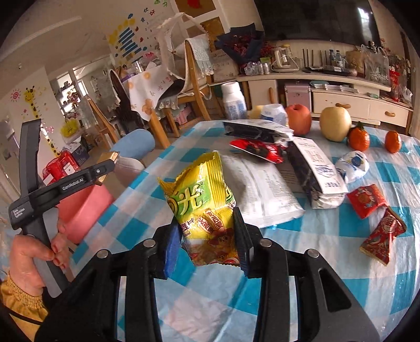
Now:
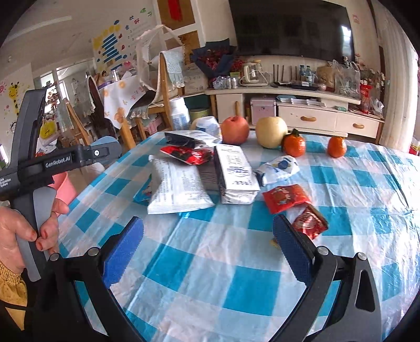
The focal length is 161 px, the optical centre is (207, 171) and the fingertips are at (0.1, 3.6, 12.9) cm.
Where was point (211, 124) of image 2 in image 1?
[280, 113]
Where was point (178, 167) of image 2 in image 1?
[256, 165]
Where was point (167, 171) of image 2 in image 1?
[246, 172]
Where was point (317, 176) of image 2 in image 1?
[383, 174]
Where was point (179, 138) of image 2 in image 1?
[247, 129]
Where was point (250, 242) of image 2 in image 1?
[343, 250]
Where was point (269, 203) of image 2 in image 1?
[356, 207]
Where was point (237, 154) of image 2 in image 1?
[315, 149]
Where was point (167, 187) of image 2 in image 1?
[254, 195]
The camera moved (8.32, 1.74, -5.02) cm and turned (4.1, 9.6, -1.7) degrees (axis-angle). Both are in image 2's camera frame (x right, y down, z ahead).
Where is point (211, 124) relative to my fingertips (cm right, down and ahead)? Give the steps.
In image 1: (280, 113)
Lens distortion: too large to triangulate
Depth ≈ 34.5 cm
Right of the camera ≈ 1.0 cm
Down from the camera ≈ -10.3 cm
Offset = (right, down, depth) − fingertips = (1.0, -10.3, 34.5) − (0.1, 3.6, 12.9) = (0.9, -13.9, 21.6) cm
Between the fingers? no
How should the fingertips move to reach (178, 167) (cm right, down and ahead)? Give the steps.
In image 1: (256, 165)
Lens distortion: small
Corrected for the turn = (256, 165) rotated by (-4.1, -9.6, 1.7) degrees = (228, 178)
Shift in x = 228 − 178 = 50 px
Pixels from centre = 228 − 207 = 21 px
Depth = (focal length × move right − pixels from centre × move ahead) / shift = (161 × 8.32 − 21 × (-5.02)) / 50 = (1339.52 − (-105.42)) / 50 = 1444.94 / 50 = 28.9 cm
Right of the camera = (x − centre x) × depth / focal length = (178 − 207) × 28.9 / 161 = -5.2 cm
Down from the camera = (y − centre y) × depth / focal length = (167 − 171) × 28.9 / 161 = -0.7 cm
Offset = (right, down, depth) − fingertips = (-5.2, -0.7, 28.9) − (0.1, 3.6, 12.9) = (-5.3, -4.3, 16.0) cm
Between the fingers? no
